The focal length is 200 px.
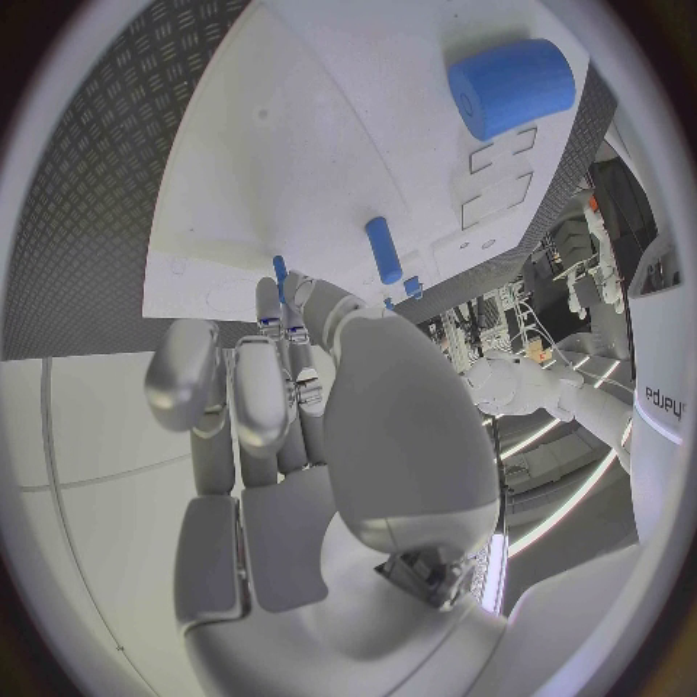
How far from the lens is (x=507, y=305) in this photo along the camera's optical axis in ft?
8.41

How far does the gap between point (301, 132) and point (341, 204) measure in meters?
0.05

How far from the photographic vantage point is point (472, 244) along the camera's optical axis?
0.687ft

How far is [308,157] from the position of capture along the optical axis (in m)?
0.08

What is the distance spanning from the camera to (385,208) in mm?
128

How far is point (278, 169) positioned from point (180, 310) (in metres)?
0.16

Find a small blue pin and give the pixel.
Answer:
[279, 270]

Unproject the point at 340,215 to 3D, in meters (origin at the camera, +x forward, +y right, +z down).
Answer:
(0.122, -0.001, -0.073)

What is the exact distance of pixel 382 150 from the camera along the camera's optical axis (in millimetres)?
84

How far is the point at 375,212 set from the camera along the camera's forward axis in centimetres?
13.0

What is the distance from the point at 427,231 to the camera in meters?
0.17

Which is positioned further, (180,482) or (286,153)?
(180,482)

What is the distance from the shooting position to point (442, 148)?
86 millimetres

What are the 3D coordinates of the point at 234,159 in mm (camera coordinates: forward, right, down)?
(63, -48, -68)

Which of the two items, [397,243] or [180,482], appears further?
[180,482]

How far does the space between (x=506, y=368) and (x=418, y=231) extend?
1.113ft

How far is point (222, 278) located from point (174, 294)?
0.162 feet

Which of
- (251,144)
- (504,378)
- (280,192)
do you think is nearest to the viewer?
(251,144)
